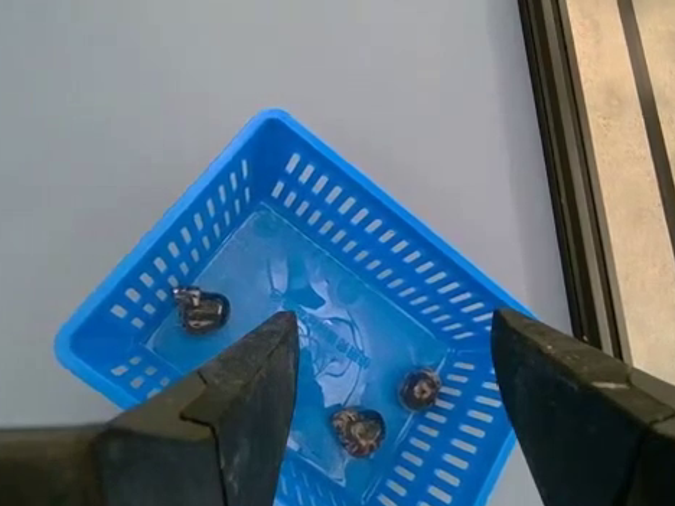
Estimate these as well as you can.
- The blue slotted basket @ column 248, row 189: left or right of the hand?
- left
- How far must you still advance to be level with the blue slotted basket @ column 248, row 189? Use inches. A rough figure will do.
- about 4 in
